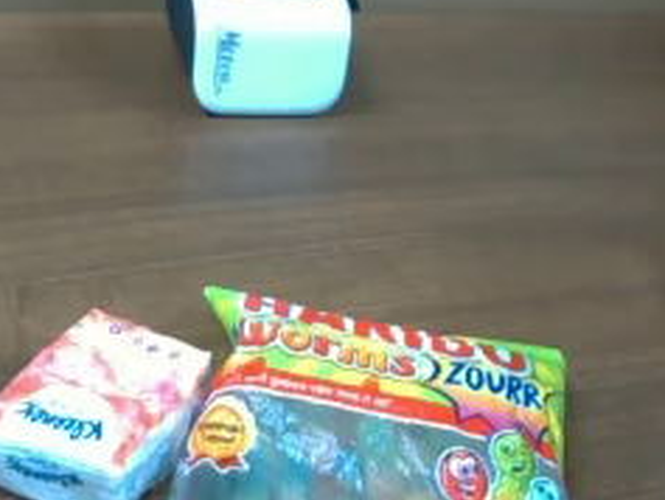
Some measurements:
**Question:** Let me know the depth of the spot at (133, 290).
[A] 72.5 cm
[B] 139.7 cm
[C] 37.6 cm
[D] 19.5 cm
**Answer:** C

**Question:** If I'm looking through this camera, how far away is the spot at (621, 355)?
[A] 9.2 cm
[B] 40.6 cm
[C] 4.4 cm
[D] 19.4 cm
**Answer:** B

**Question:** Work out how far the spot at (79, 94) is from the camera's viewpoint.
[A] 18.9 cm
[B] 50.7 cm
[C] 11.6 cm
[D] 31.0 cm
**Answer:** B

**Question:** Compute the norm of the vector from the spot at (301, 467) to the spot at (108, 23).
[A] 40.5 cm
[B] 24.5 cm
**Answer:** A

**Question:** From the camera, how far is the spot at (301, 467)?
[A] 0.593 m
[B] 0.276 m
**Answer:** B

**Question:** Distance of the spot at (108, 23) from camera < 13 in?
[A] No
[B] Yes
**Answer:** A

